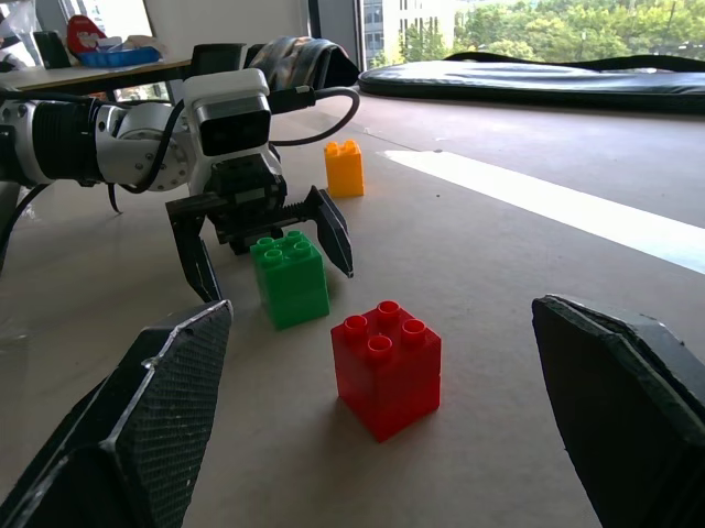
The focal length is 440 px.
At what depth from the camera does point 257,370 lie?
20.9cm

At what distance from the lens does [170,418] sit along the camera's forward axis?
0.070 metres

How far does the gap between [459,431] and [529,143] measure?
0.373 m

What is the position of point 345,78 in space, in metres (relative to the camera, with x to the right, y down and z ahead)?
(-0.001, -0.453, 1.056)

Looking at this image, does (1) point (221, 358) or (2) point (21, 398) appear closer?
(1) point (221, 358)

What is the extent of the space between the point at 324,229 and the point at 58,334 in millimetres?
165

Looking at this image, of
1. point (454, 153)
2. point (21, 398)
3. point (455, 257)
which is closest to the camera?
point (21, 398)

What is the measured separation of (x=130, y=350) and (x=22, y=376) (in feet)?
0.658

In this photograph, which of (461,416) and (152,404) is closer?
(152,404)

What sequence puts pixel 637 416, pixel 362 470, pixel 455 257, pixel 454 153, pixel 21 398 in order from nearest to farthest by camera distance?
1. pixel 637 416
2. pixel 362 470
3. pixel 21 398
4. pixel 455 257
5. pixel 454 153

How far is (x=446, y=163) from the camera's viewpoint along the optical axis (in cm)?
42.3

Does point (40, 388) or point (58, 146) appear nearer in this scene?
point (40, 388)

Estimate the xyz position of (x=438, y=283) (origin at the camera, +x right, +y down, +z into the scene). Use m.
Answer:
(0.054, 0.011, 0.251)

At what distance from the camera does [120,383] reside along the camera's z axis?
0.066m

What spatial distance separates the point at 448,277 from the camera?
25.5 cm

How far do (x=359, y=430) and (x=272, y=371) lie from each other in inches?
2.16

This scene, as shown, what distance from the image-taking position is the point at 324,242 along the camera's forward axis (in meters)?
0.275

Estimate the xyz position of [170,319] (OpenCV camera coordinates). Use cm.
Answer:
(-3.4, 1.1, 8.5)

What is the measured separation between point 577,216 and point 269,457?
10.11 inches

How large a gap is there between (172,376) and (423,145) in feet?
1.475

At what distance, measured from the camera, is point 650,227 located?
0.913 ft

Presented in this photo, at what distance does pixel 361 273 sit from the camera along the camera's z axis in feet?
0.885

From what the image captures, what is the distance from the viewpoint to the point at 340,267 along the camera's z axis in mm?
264
